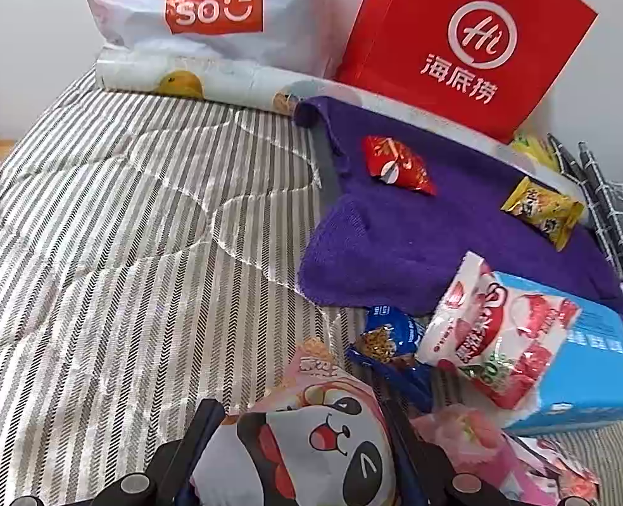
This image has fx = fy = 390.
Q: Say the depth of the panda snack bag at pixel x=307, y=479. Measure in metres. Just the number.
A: 0.071
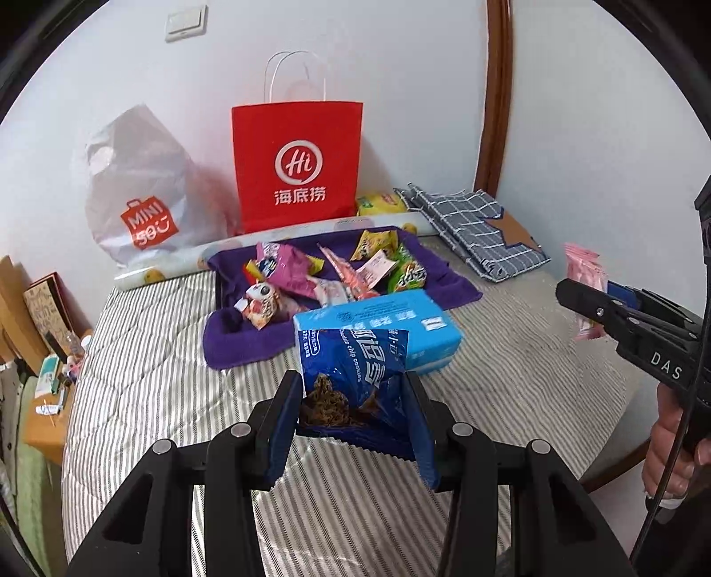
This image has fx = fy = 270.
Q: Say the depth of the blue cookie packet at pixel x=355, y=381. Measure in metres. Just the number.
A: 0.113
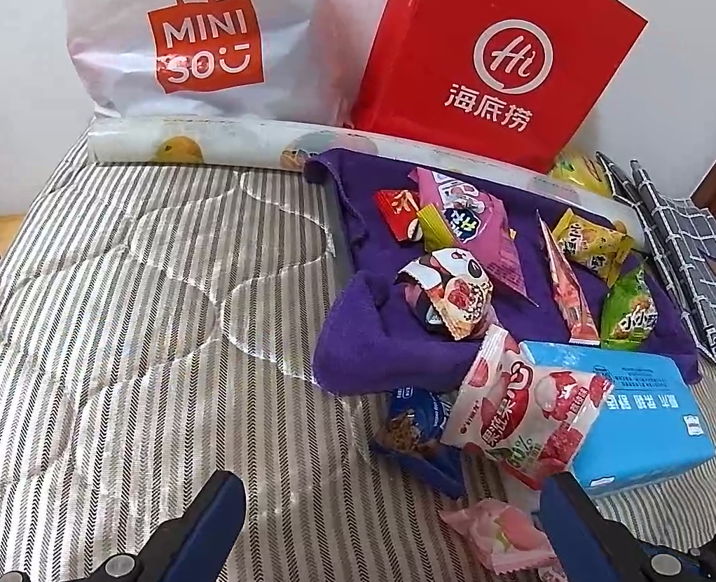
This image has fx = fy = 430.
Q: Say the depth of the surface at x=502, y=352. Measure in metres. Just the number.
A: 0.209
